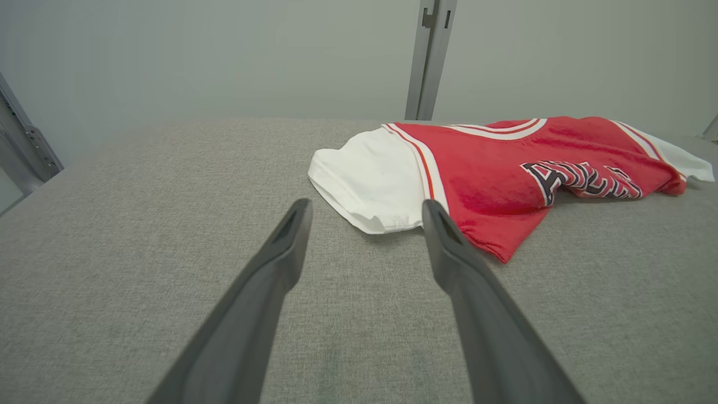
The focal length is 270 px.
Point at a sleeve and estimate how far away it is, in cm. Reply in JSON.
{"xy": [365, 175], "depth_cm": 25.2}
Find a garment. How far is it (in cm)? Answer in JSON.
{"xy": [492, 169], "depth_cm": 23.2}
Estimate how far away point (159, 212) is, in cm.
23.4
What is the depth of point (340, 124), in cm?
39.0
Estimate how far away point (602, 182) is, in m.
0.243
